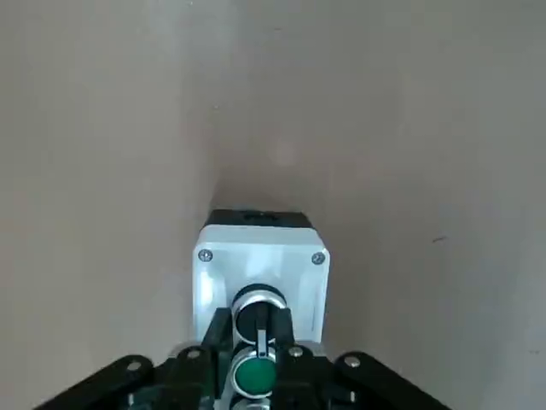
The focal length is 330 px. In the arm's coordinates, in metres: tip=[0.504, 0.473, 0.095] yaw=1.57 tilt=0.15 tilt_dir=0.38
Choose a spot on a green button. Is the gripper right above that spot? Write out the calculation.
Green button: at (254, 375)
Going straight down, the gripper lands at: (256, 317)
Gap right in the picture: about -0.002 m
Gap up in the picture: about -0.035 m
Picture right, in the arm's axes = (cos(yaw), sin(yaw)) = (cos(1.57), sin(1.57)) = (0.001, 1.000)
Picture up, in the arm's axes = (-sin(yaw), cos(yaw)) = (-1.000, 0.001)
Move = gap right * picture right + gap up * picture up = -0.002 * (0.001, 1.000) + (-0.035) * (-1.000, 0.001) = (0.035, -0.002) m
Goal = tip + move = (0.504, 0.473) + (0.035, -0.002) = (0.539, 0.471) m
Distance to move = sqrt(0.035^2 + (-0.002)^2) = 0.035 m
Lined up (within 0.02 m)? 0.035 >= 0.02, so no
